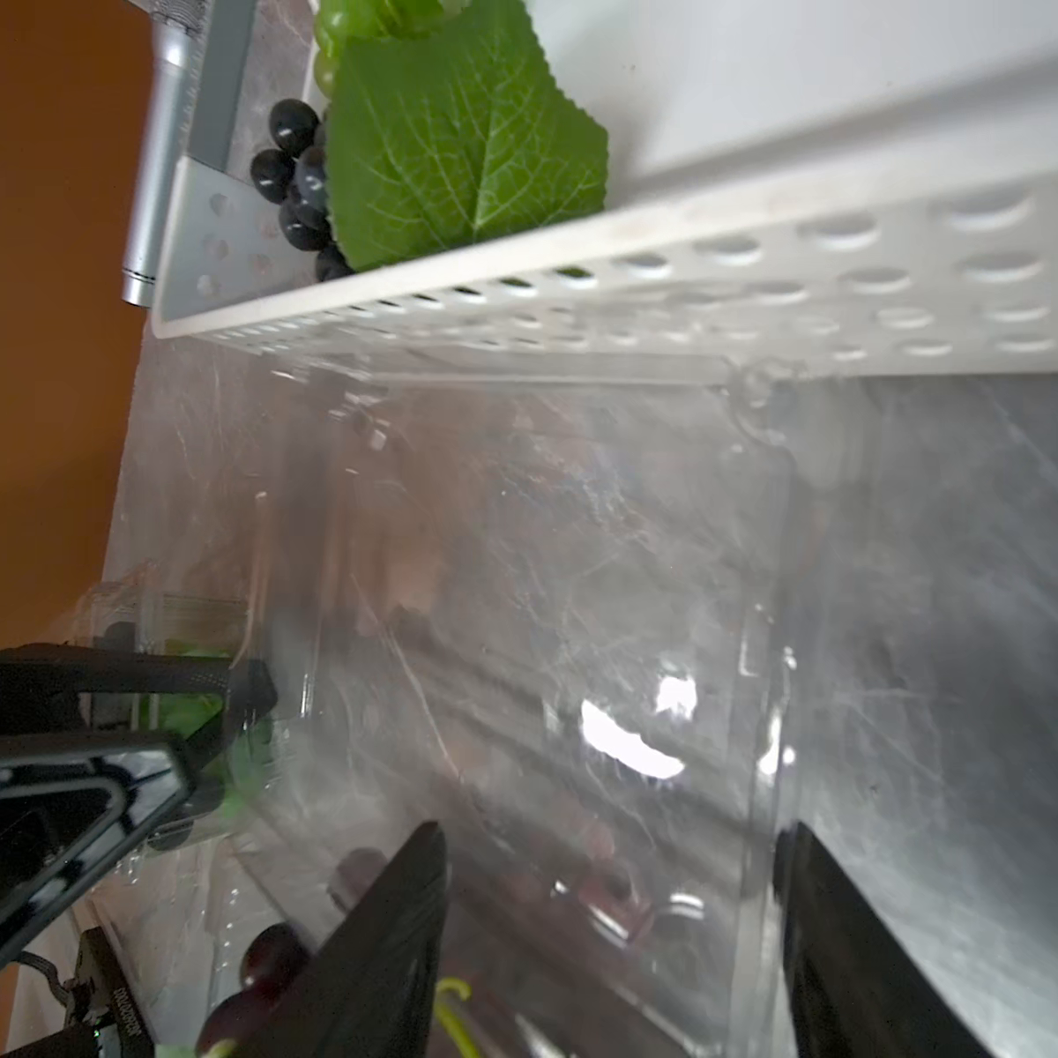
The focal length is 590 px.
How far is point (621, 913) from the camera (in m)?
0.166
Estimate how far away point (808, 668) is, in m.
0.142
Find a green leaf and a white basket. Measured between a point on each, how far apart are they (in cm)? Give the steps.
Green leaf: at (465, 156), depth ≈ 14.8 cm
White basket: at (830, 204), depth ≈ 6.4 cm
Difference across the image ≈ 7.9 cm
Depth difference = 14.8 − 6.4 = 8.4 cm
Straight-line distance = √(difference across the image² + depth difference²) = √(7.9² + 8.4²) = 11.5 cm
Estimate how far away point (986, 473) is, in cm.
12.4
